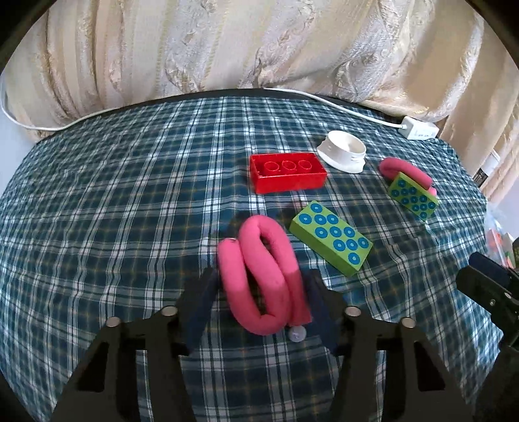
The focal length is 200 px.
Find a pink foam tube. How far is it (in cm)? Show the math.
Pixel: (276, 273)
Edge pixels: (223, 286), (297, 264)
Span in pixels = sqrt((297 - 223)^2 + (286 - 264)^2) = 77 px
True span: about 4.6 cm
Depth = focal length * true span / span in pixels = 200 * 4.6 / 77 = 11.9 cm
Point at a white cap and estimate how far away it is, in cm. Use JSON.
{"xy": [298, 331], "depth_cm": 10.6}
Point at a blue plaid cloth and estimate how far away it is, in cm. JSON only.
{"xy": [117, 208], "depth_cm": 15.3}
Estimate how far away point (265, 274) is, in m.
0.111
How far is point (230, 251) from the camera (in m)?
0.119
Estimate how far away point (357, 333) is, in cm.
6.1
